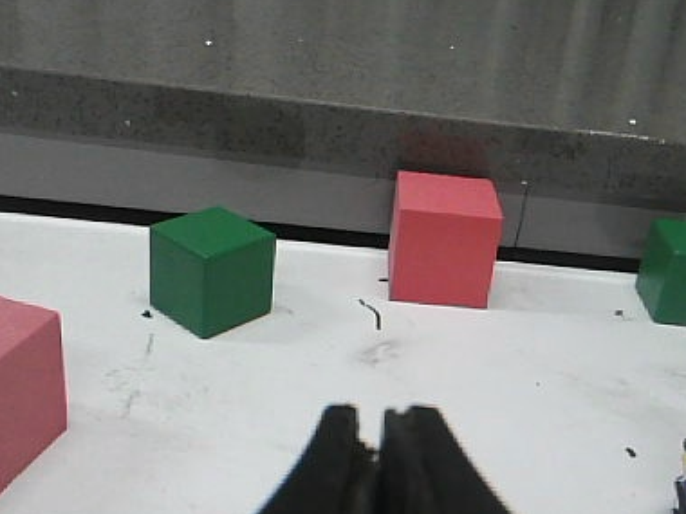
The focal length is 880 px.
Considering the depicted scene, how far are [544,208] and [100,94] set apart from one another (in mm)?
286

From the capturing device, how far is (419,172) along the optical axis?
0.56 meters

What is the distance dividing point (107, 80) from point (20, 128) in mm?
67

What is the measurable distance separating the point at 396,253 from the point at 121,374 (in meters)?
0.17

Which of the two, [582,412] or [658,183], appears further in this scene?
[658,183]

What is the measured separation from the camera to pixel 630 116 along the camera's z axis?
1.922 feet

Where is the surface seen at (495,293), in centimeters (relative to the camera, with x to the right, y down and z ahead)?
(9.4, 2.2, 54.1)

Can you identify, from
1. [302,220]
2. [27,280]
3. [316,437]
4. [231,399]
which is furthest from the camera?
[302,220]

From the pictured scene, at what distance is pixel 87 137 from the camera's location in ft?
1.85

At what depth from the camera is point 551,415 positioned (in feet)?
1.42

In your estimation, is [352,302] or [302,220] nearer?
[352,302]

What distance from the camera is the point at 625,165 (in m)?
0.55

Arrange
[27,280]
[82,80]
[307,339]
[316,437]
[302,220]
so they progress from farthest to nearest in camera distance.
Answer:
[302,220] → [82,80] → [27,280] → [307,339] → [316,437]

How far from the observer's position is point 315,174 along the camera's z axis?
0.57 meters

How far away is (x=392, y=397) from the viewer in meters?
0.43

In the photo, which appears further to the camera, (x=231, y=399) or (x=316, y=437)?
(x=231, y=399)

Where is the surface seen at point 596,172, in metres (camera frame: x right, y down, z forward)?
(0.161, -0.054, 0.555)

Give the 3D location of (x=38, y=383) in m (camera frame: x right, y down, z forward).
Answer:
(-0.121, 0.051, 0.363)

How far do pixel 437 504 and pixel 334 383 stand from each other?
35.3 cm

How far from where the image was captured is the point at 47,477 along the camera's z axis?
36.5 centimetres

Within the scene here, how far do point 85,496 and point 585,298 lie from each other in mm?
325

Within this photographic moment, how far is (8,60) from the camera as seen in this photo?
1.810ft

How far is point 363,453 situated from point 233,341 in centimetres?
35.8
